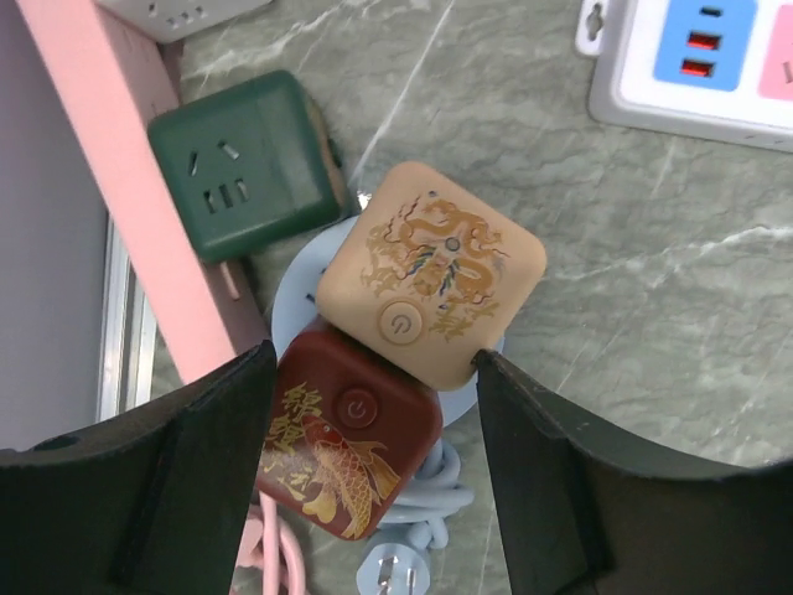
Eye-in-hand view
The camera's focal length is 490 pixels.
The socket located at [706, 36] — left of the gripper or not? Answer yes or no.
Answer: No.
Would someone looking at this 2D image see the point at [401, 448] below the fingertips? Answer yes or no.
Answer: Yes.
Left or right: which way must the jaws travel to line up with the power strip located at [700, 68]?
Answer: Right!
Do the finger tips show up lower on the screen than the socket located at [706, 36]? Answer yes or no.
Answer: Yes.
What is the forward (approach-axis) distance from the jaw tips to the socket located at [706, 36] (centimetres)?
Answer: Roughly 12 cm ahead of the tips.
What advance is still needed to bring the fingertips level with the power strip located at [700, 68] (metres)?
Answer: Approximately 0.11 m.
